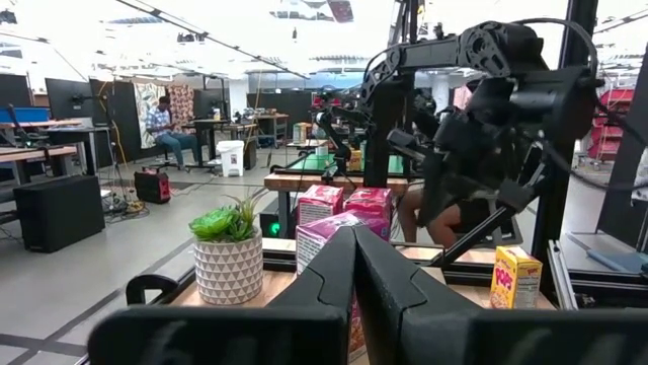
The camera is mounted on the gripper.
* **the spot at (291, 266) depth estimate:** 77.8 centimeters.
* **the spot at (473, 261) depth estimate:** 79.4 centimeters.
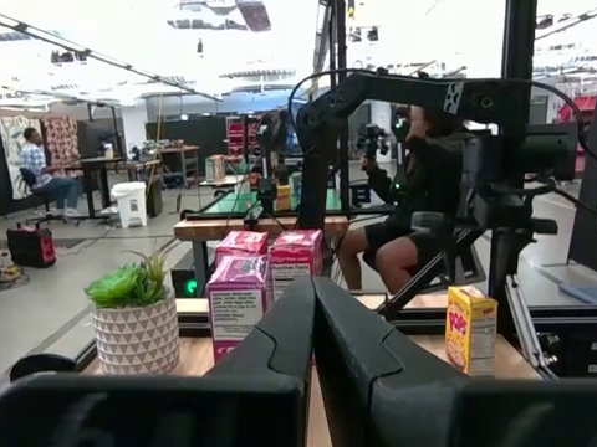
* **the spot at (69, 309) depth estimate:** 309.6 centimeters.
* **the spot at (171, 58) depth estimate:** 514.8 centimeters.
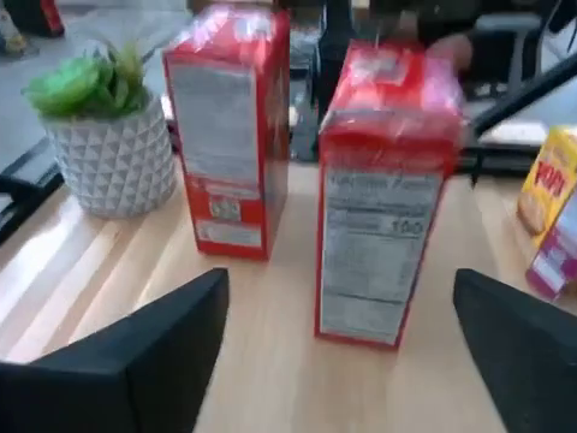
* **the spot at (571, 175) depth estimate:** 38.7 centimeters.
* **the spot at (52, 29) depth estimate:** 403.2 centimeters.
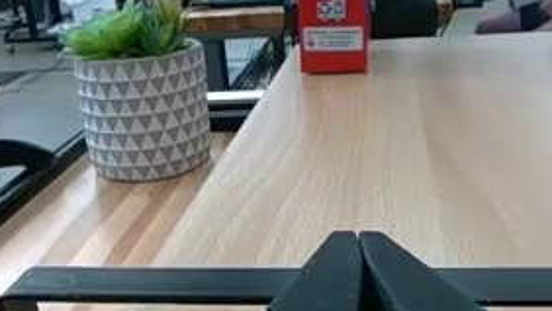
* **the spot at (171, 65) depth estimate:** 63.7 centimeters.
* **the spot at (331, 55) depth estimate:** 40.2 centimeters.
